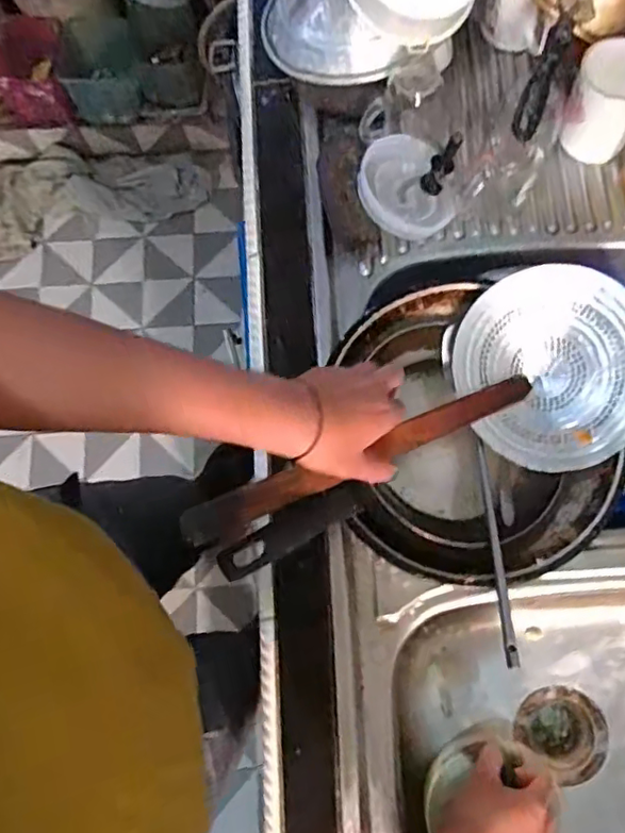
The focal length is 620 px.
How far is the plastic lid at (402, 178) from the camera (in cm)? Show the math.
Endpoints: (407, 135), (407, 241)
Real size: about 12.0 cm
Size in the image = 241 - 135 = 106 px
Depth = focal length * real size / size in the image = 620 * 12.0 / 106 = 70.2 cm
